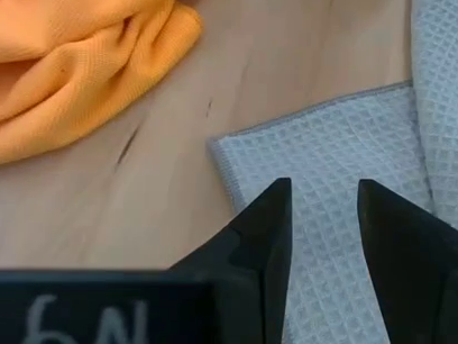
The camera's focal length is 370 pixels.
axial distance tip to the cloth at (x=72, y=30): 116 millimetres
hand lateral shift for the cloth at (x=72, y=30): left: 129 millimetres
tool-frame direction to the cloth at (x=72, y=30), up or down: up
